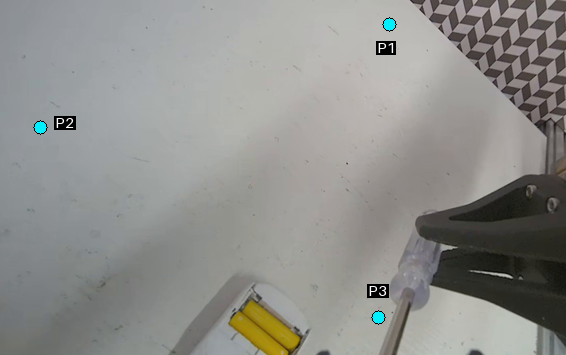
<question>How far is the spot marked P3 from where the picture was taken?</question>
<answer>The depth at the spot marked P3 is 28.5cm.</answer>
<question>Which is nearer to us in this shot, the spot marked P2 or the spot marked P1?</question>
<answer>Of the spot marked P2 and the spot marked P1, nearest the camera position is the spot marked P2.</answer>
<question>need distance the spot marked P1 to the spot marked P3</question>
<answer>The real-world distance between the spot marked P1 and the spot marked P3 is approximately 40.7cm.</answer>
